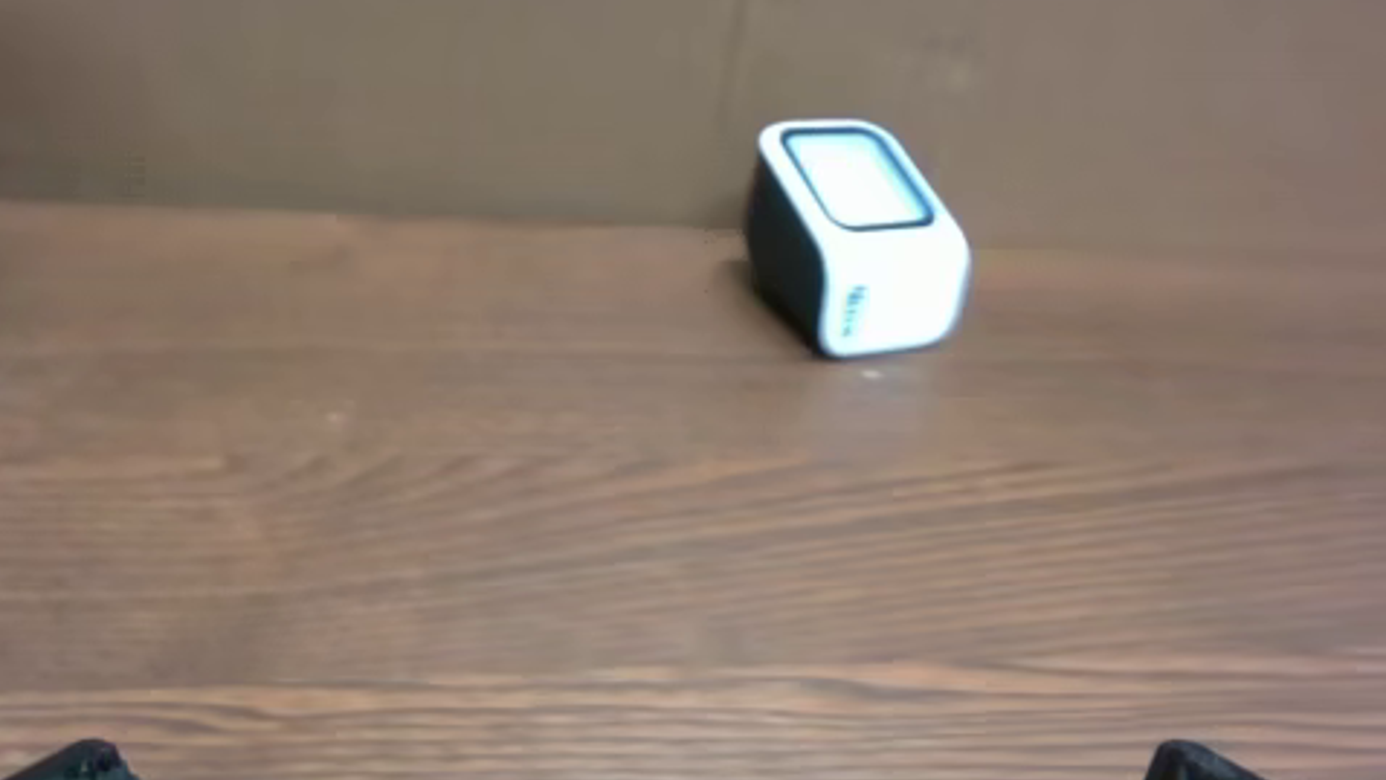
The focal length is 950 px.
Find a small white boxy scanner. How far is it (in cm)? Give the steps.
Location: (856, 242)
Endpoints: (746, 237), (964, 237)
Apparent span = 964 − 746 = 218 px
True span ≈ 11.9 cm
Distance from the camera = focal length × true span ÷ apparent span = 950 × 11.9 ÷ 218 = 51.9 cm
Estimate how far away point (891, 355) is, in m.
0.520
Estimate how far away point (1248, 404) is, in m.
0.516
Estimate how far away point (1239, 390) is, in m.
0.531
